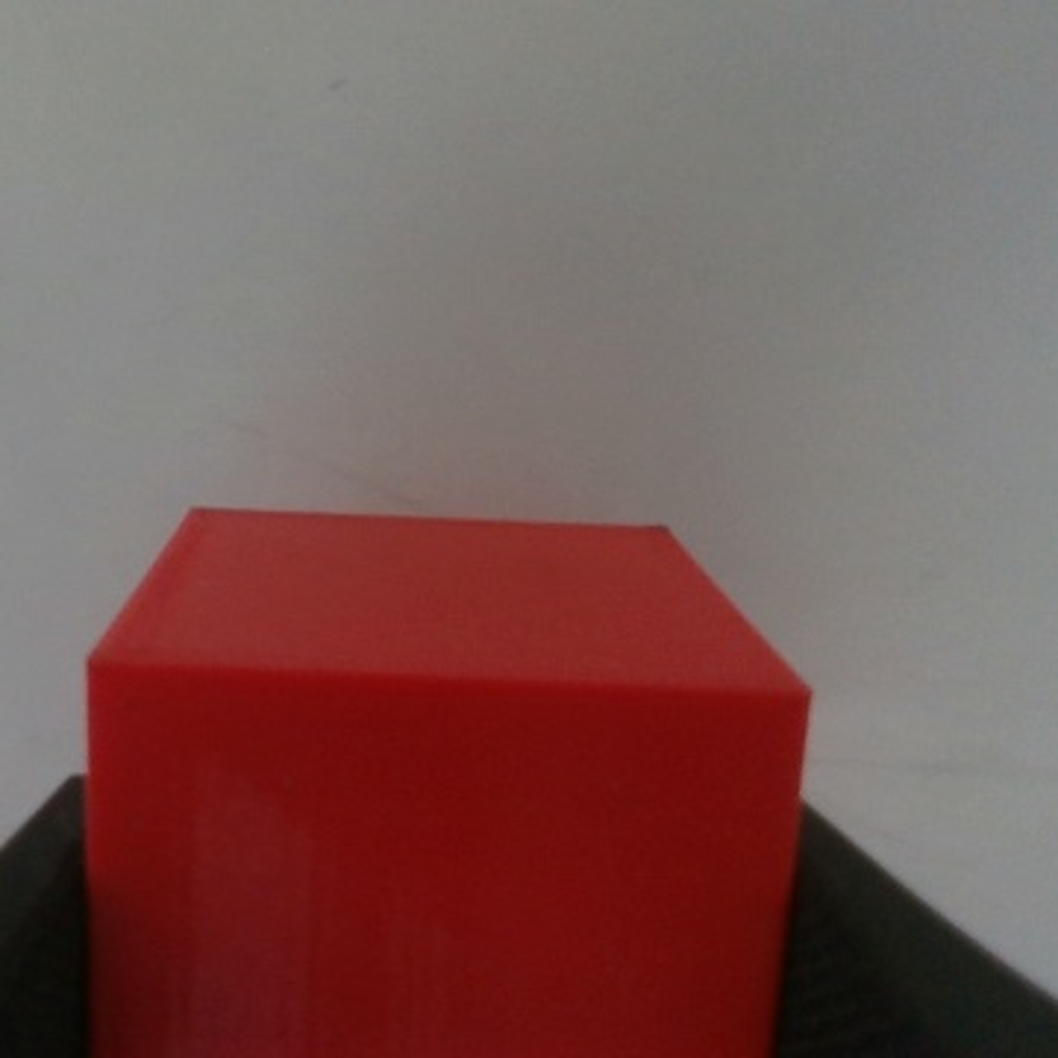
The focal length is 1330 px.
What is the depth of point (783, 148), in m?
0.155
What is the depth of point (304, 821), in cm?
9.5
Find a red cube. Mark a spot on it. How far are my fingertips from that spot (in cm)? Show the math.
Where the fingertips would meet: pixel (418, 883), depth ≈ 11.9 cm
Red cube: pixel (439, 771), depth ≈ 9.5 cm
Forward = object depth - fingertip depth = 9.5 - 11.9 = -2.4 cm
Right of the fingertips ≈ 0.0 cm
Down from the fingertips ≈ -1.4 cm
Total distance = sqrt(forward^2 + right^2 + down^2) = sqrt((-2.4)^2 + 0.0^2 + (-1.4)^2) = 2.8 cm
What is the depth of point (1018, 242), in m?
0.155
